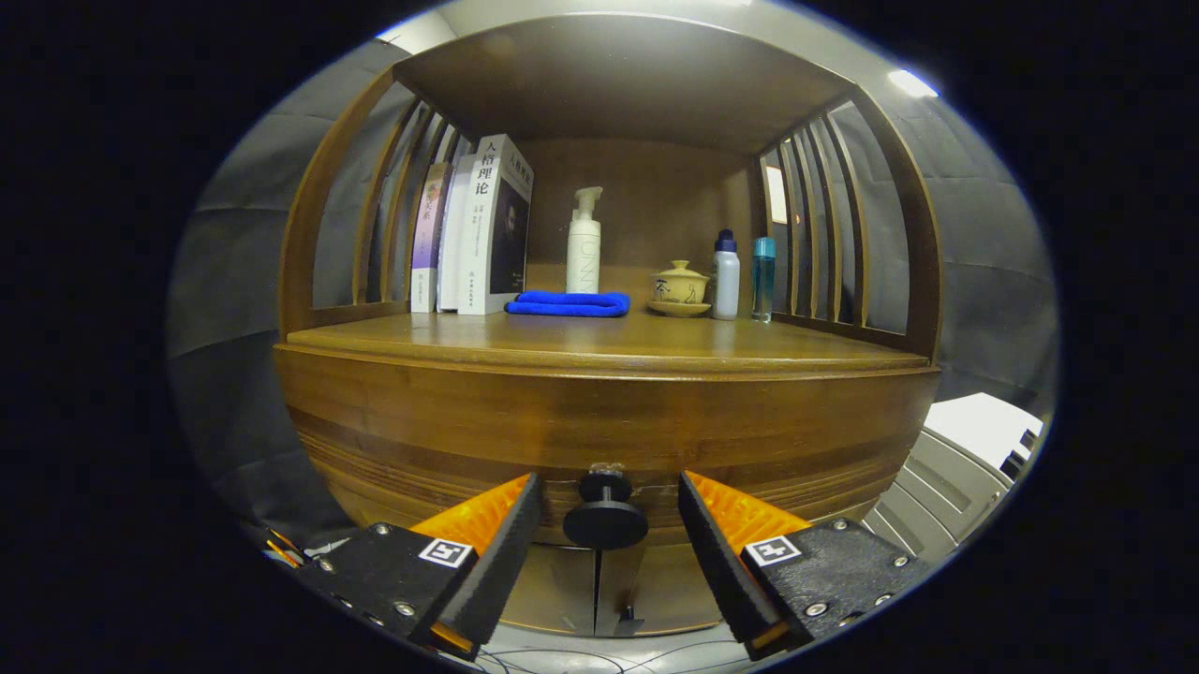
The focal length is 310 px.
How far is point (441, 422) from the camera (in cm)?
14.1
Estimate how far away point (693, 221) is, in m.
0.467
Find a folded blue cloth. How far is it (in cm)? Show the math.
Pixel: (569, 302)
Edges: (510, 302), (630, 306)
Span in the image = √((630 - 510)² + (306 - 302)²) = 120 px
True span ≈ 14.3 cm
Depth = focal length × true span / span in the image = 310 × 14.3 / 120 = 36.9 cm
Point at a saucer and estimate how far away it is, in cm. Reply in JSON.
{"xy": [680, 310], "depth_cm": 38.0}
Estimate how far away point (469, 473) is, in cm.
14.6
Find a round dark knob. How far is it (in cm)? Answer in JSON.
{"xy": [605, 513], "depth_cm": 11.1}
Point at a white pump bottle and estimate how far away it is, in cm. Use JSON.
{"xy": [583, 241], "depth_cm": 37.2}
